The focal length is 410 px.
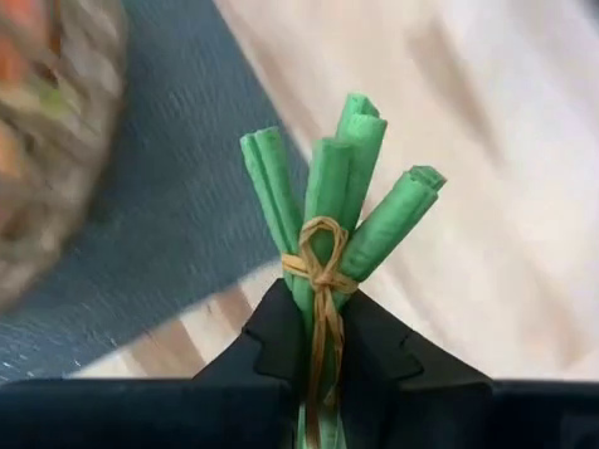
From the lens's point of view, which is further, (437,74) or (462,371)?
(437,74)

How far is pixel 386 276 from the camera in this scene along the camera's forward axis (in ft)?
0.956

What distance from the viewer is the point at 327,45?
0.298 meters

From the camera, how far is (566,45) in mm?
317

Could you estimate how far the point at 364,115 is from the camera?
0.311 feet

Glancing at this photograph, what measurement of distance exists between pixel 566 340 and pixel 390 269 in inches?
5.55

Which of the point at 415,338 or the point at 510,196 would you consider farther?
the point at 510,196

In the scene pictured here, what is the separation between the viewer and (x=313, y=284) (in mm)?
87

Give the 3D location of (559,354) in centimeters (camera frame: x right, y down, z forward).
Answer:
(18.9, 9.4, 30.0)

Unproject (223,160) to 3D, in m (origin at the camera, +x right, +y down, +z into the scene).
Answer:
(-0.050, -0.042, 0.265)

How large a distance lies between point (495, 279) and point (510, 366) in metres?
0.063

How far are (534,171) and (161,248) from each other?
0.896ft

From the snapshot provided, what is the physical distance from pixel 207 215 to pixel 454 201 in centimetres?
17.7

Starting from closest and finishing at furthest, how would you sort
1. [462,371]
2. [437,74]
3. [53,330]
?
[462,371]
[53,330]
[437,74]

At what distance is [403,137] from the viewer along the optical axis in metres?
0.301

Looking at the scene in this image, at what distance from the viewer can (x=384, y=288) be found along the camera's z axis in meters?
0.290

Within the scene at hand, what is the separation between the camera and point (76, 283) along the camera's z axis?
0.247 m
